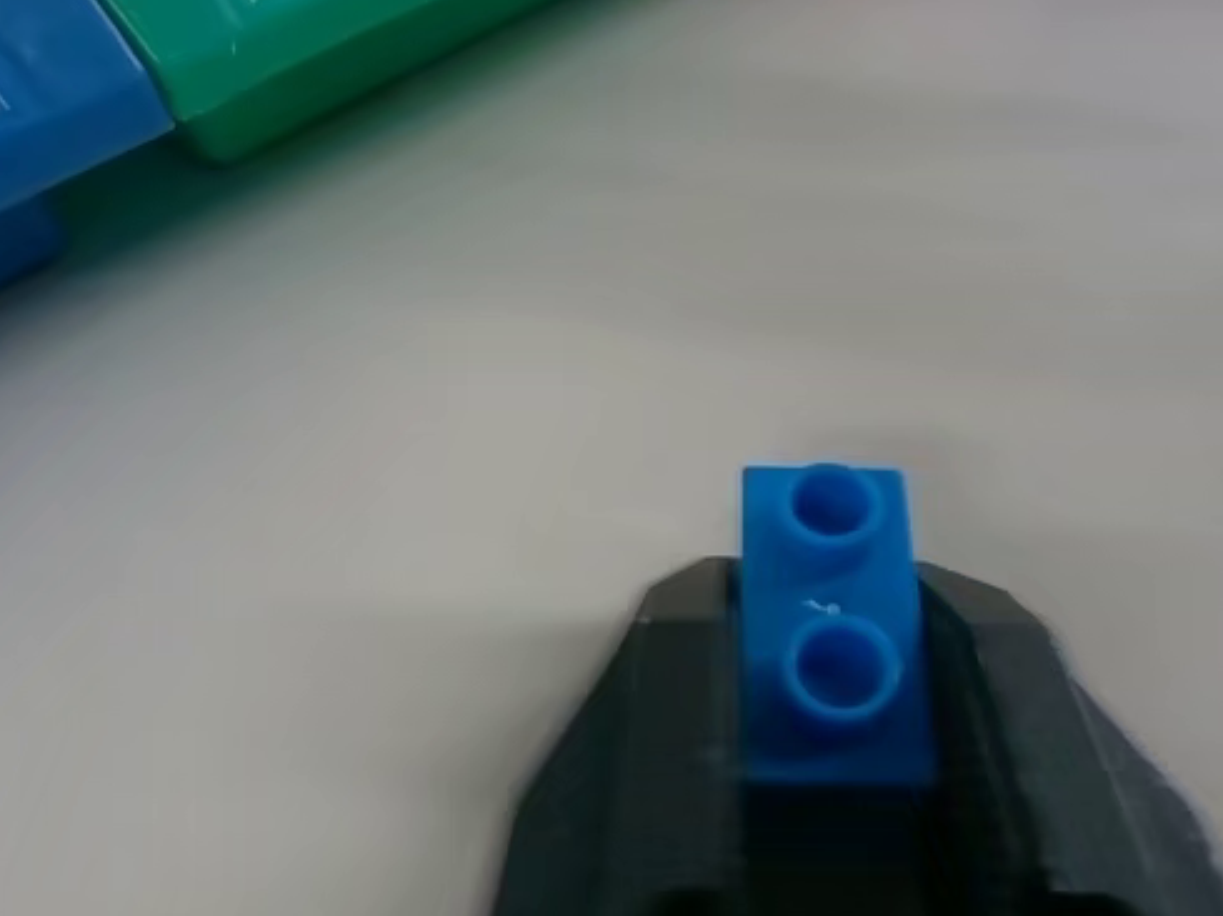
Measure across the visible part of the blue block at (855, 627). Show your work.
Real size: about 1.5 cm
Opposite edges: (742, 631), (919, 625)
Size in pixels = sqrt((919 - 742)^2 + (631 - 625)^2) = 177 px
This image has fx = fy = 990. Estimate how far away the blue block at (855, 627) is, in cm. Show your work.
Distance from the camera = focal length * real size / size in pixels = 990 * 1.5 / 177 = 8.4 cm
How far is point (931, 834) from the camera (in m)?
0.077
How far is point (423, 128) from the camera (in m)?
0.165
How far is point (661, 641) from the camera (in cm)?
7.6
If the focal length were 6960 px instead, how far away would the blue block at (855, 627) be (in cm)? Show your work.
Distance from the camera = focal length * real size / size in pixels = 6960 * 1.5 / 177 = 59.0 cm
